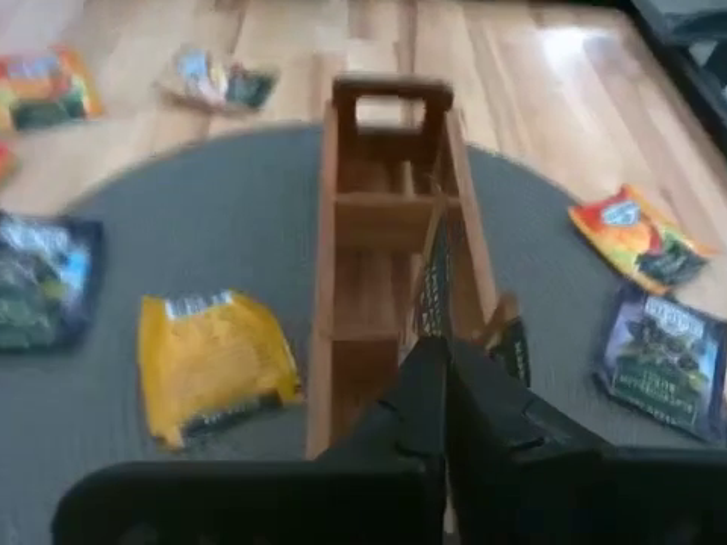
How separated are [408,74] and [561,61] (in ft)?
0.490

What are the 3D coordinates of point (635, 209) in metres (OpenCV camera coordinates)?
(0.177, -0.041, 0.307)

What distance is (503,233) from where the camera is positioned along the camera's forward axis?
0.300 meters

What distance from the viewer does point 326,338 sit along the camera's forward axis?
193mm

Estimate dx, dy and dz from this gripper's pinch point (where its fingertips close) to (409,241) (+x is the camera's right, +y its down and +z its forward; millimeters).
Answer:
(8, -36, 153)

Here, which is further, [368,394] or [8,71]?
[8,71]

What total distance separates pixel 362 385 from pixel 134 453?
100 millimetres

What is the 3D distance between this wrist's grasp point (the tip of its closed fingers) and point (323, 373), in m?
0.084

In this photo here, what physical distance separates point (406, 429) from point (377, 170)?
26.0 cm

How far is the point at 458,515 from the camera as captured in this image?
0.085 metres

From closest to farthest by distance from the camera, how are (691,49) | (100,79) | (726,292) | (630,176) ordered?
(726,292) → (630,176) → (100,79) → (691,49)

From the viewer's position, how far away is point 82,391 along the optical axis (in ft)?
0.743

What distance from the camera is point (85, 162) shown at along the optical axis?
320mm

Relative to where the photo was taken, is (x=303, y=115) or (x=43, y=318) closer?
(x=43, y=318)

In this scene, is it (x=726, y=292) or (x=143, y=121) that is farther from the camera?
(x=143, y=121)

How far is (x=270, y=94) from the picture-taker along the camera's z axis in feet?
1.237

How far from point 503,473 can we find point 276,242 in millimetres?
237

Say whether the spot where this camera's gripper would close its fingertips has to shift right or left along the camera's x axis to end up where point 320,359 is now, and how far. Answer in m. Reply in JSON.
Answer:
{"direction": "left", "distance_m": 0.033}

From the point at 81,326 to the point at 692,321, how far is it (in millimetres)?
313

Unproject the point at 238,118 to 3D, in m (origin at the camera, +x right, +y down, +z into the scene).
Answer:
(-0.088, -0.110, 0.356)

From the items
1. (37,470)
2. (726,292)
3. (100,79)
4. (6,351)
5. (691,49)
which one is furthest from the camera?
(691,49)

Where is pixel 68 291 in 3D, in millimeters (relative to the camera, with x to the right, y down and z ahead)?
(-144, 9, 250)

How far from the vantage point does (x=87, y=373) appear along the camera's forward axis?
232 millimetres

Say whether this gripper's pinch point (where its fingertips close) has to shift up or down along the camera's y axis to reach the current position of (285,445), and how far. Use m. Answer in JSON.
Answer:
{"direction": "down", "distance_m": 0.056}

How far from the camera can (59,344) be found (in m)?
0.238

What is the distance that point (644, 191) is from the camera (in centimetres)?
33.3

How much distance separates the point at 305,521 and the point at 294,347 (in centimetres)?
21.0
